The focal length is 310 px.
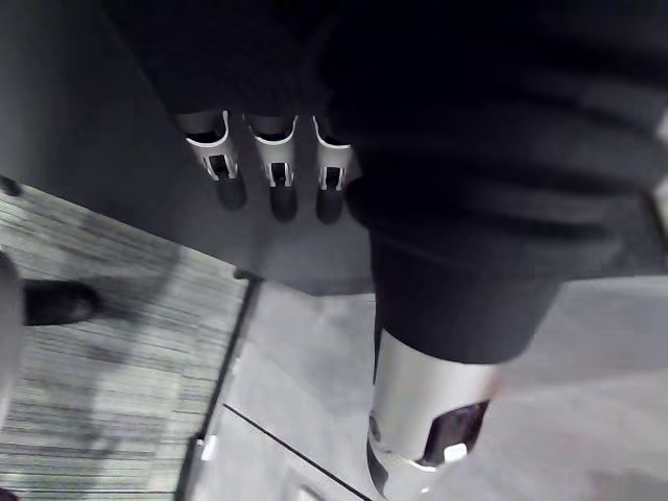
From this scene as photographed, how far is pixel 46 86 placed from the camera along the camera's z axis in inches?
5.98

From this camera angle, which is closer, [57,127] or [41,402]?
[57,127]

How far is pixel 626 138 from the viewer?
39 mm

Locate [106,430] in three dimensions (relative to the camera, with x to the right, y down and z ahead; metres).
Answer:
(-0.397, 0.289, 0.534)

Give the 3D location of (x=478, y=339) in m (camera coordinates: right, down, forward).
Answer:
(0.026, 0.015, 0.060)

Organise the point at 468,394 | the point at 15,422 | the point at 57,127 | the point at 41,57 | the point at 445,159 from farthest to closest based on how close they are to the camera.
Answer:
the point at 15,422, the point at 57,127, the point at 41,57, the point at 468,394, the point at 445,159

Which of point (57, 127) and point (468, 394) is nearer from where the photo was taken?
point (468, 394)

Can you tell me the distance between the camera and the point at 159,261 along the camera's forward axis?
59.6 centimetres

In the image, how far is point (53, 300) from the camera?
1.578 ft

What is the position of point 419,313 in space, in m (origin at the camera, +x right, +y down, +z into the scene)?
(0.015, 0.011, 0.062)

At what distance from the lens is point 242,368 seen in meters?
0.725

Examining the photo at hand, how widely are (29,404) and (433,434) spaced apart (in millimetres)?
660

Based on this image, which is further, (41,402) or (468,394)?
(41,402)

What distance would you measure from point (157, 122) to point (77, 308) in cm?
49.4

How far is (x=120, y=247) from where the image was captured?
561 mm

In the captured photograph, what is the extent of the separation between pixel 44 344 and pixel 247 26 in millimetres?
655

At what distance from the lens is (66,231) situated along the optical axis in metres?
0.517

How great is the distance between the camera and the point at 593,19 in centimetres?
3.3

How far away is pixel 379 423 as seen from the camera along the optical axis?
9.0cm

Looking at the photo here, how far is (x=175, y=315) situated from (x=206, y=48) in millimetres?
647

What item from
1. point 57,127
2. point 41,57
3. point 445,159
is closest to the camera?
point 445,159

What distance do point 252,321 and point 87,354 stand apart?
280mm

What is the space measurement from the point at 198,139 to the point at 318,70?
70 mm
